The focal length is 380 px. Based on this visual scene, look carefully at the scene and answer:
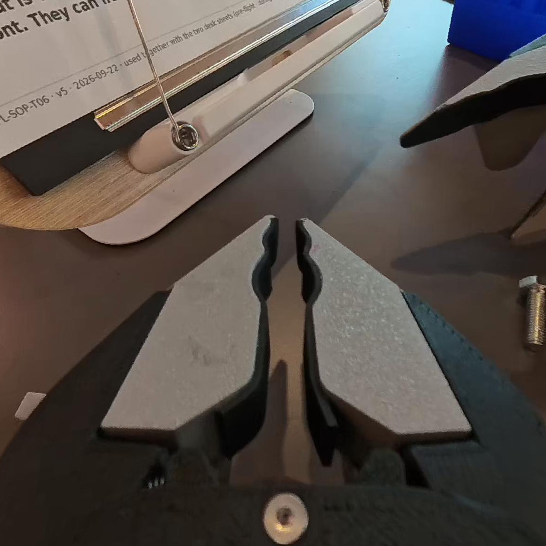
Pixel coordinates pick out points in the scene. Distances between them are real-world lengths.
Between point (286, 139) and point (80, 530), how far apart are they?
294 millimetres

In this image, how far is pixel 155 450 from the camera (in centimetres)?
6.4

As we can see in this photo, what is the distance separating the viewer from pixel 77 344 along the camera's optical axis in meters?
0.202

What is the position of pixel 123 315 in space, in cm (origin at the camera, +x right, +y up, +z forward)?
(-8.1, -2.2, 21.1)

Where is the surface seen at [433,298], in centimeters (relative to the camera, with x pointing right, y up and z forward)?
(9.0, -1.3, 20.7)

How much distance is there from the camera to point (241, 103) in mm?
166

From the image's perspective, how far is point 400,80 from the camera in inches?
14.08

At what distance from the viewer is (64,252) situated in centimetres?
24.0

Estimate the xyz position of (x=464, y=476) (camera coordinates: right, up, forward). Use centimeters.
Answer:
(3.0, -3.1, 5.8)

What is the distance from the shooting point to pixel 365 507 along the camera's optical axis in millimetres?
52

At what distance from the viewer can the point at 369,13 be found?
22.7cm

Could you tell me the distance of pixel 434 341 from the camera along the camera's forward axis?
0.265 feet

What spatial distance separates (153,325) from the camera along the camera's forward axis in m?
0.088
